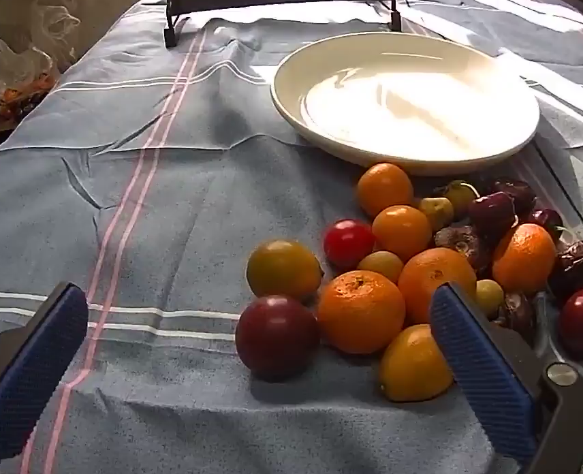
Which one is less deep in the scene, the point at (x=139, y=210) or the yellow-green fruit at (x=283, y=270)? The yellow-green fruit at (x=283, y=270)
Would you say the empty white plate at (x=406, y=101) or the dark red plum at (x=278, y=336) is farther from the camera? The empty white plate
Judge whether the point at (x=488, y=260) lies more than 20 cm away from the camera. Yes
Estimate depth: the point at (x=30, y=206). Around 30.0 cm
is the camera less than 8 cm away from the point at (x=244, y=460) No
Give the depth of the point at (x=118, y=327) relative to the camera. Around 23.0 cm
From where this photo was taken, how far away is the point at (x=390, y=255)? Around 23.7 cm
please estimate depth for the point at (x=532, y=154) Around 32.7 cm
